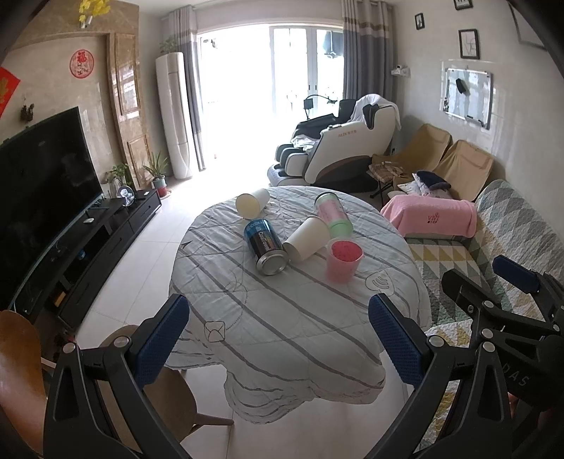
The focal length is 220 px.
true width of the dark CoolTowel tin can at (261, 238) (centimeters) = 5.6
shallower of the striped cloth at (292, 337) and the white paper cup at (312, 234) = striped cloth
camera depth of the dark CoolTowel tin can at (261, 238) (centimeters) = 41.5
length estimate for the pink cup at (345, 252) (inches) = 3.2
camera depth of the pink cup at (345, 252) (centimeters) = 40.1
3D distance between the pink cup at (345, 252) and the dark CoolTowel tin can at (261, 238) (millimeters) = 164
